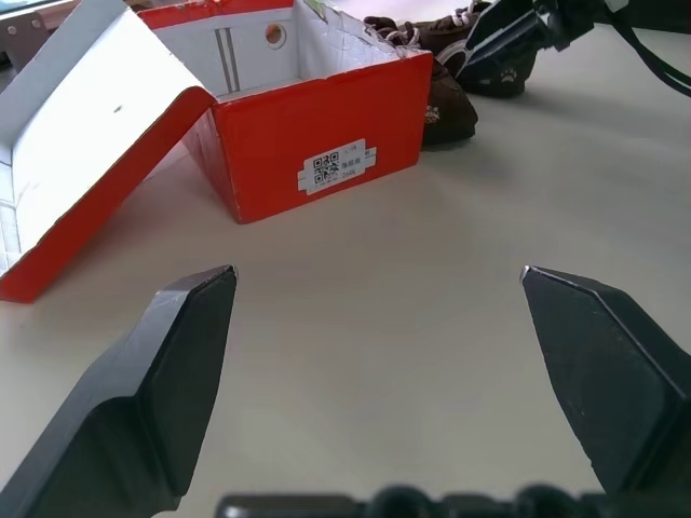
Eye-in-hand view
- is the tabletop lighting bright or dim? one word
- Bright
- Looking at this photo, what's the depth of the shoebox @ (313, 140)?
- Approximately 24.4 cm
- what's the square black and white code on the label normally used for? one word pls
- Scanning
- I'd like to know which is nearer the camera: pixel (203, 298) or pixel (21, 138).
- Pixel (203, 298)
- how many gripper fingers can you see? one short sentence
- There are two gripper fingers in view.
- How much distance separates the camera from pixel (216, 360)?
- Approximately 8.6 cm
